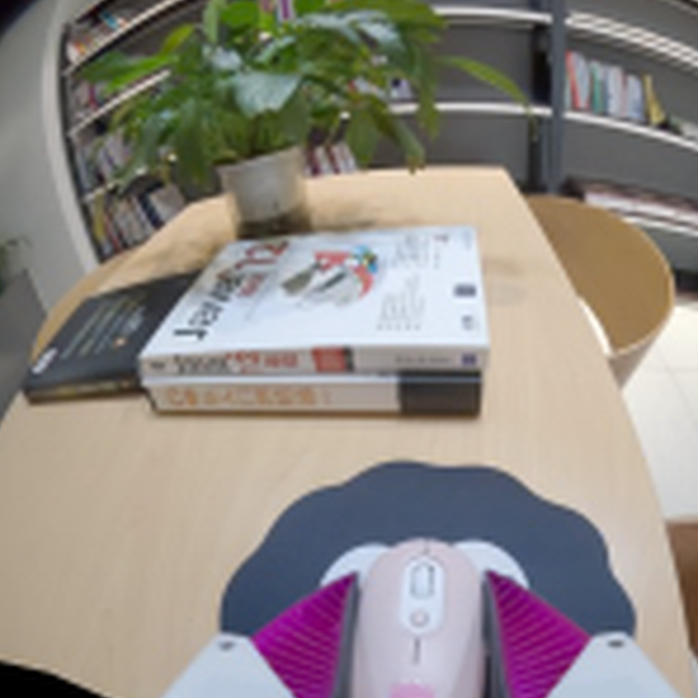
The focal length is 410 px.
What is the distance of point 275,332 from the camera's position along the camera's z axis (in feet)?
0.949

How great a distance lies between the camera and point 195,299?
35.7 cm

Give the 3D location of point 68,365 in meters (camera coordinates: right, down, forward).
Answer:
(-0.314, 0.002, 0.376)

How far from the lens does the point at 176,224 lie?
78.6 centimetres

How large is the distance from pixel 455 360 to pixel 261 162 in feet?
1.063

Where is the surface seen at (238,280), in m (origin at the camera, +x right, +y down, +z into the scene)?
(-0.103, -0.065, 0.369)

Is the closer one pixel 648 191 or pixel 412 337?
pixel 412 337

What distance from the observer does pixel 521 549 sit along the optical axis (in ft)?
0.608

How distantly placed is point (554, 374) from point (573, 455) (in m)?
0.076

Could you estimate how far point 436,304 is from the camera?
0.285 meters

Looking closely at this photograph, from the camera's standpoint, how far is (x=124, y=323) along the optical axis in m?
0.411

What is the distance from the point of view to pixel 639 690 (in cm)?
4.8

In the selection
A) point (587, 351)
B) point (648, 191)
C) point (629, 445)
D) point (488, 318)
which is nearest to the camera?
point (629, 445)

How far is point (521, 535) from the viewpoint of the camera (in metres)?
0.192

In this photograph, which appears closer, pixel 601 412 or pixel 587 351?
pixel 601 412

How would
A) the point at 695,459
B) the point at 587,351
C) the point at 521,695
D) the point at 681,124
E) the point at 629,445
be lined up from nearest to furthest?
the point at 521,695
the point at 629,445
the point at 587,351
the point at 695,459
the point at 681,124

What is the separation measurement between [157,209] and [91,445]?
187.0 cm

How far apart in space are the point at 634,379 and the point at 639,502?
4.448ft

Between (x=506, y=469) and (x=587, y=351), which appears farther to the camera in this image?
(x=587, y=351)

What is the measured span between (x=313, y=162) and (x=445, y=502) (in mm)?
1697

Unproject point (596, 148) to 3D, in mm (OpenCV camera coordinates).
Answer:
(1072, -997, 1494)

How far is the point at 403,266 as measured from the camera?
0.336 m

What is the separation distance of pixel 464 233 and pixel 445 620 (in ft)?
1.098
